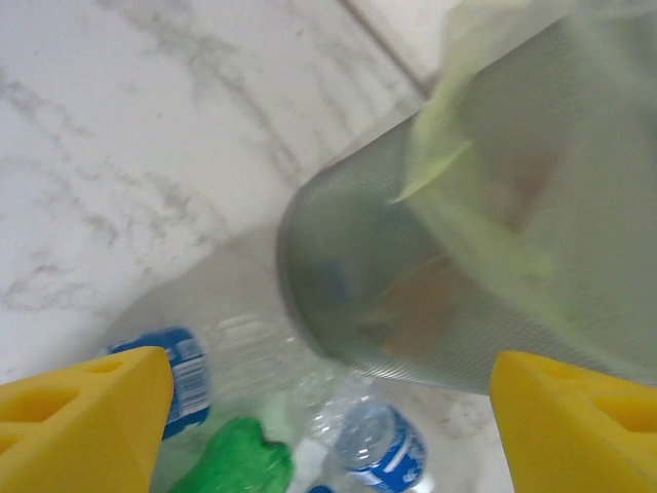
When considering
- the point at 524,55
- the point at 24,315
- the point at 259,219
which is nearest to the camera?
the point at 524,55

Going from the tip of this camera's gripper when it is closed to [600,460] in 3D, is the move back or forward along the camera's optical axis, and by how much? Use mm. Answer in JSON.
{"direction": "back", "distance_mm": 37}

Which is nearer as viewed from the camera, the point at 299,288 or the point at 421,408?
the point at 299,288

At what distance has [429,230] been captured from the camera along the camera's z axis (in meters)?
0.22

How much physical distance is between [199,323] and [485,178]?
224 millimetres

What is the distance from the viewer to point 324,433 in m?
0.35

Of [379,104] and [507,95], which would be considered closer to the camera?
[507,95]

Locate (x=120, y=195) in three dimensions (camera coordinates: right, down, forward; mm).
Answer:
(-147, -35, 284)

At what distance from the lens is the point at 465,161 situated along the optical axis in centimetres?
19.6

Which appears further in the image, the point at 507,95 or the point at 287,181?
the point at 287,181

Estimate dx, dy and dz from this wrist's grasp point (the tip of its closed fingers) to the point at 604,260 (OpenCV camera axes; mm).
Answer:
(100, -24, 50)

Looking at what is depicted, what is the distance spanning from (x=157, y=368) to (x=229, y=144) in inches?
11.37

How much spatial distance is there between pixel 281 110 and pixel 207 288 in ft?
0.63

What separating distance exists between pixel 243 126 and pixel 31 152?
0.16 meters

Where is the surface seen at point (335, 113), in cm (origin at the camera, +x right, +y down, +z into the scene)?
(0.9, -14.5, 44.3)

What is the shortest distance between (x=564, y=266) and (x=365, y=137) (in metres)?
0.34

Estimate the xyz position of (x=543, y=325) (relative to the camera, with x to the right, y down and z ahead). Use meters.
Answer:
(0.098, 0.036, 0.180)

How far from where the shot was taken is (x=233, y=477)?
9.62 inches

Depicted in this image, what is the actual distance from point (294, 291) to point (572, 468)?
279 mm

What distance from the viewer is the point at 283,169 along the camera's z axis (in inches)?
15.04

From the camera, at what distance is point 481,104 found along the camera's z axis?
0.641ft

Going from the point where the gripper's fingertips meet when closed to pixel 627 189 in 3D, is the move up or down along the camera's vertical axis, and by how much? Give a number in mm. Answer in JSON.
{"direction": "up", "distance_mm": 48}

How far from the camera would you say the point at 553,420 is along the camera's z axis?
0.07 m

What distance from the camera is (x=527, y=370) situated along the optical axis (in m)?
0.08

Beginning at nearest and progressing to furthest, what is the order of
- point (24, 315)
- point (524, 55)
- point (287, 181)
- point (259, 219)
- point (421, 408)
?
1. point (524, 55)
2. point (24, 315)
3. point (259, 219)
4. point (287, 181)
5. point (421, 408)

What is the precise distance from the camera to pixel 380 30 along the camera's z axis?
0.53 meters

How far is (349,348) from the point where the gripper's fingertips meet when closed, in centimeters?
23.4
